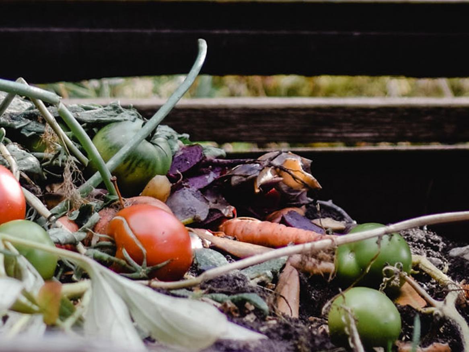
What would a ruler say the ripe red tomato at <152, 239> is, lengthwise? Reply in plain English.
It's about 0.074 meters long.
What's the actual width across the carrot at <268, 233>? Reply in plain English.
About 0.025 meters, judging by the image.
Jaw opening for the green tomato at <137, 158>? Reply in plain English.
0.071 meters, roughly.
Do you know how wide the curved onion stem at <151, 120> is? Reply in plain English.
It measures about 0.009 meters.
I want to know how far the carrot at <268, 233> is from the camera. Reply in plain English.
0.885 meters from the camera.
